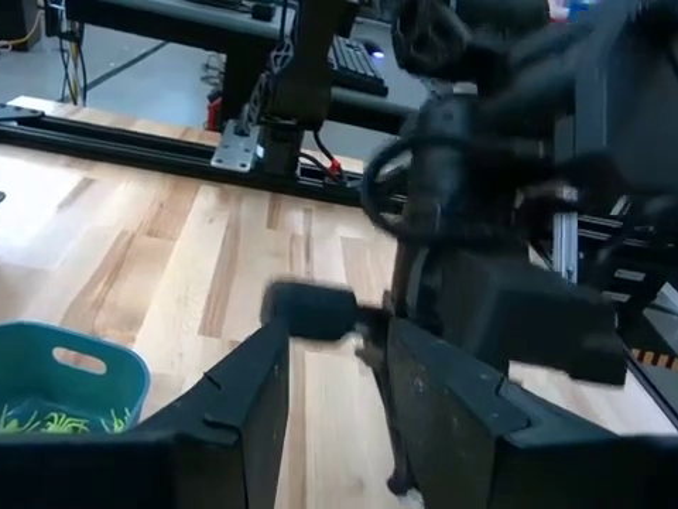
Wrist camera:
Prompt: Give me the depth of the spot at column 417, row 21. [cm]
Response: 23.5

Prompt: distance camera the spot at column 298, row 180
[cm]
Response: 59.5

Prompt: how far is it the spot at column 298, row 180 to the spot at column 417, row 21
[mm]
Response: 372

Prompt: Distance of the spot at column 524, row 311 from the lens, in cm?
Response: 17.4

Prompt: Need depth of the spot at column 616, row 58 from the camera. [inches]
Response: 6.4

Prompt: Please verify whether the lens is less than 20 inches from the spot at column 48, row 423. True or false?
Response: true

